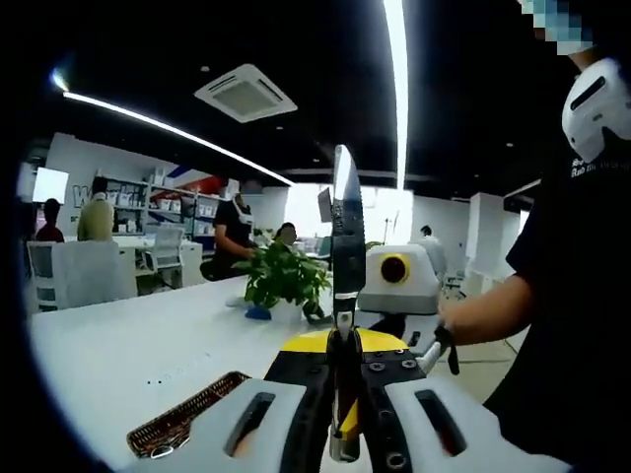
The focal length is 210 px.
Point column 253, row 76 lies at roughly 1.3 meters from the camera.
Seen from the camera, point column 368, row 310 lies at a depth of 0.2 meters.
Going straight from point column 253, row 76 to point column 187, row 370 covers 2.1 meters.
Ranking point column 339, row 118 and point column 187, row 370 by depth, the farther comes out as point column 339, row 118.
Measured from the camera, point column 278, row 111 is 2.0 meters away.
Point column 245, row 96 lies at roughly 1.7 meters from the camera.
